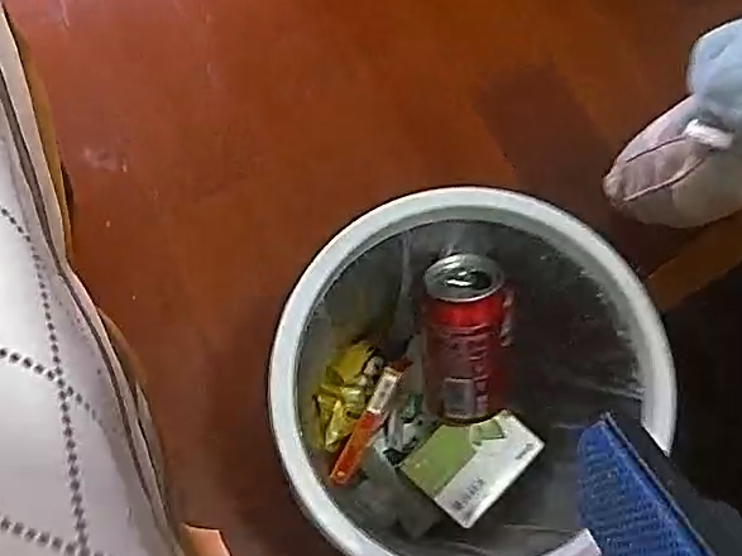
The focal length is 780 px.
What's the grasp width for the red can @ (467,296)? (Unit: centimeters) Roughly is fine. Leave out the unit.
6
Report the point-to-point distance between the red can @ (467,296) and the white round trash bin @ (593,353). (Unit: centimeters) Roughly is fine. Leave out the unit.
10
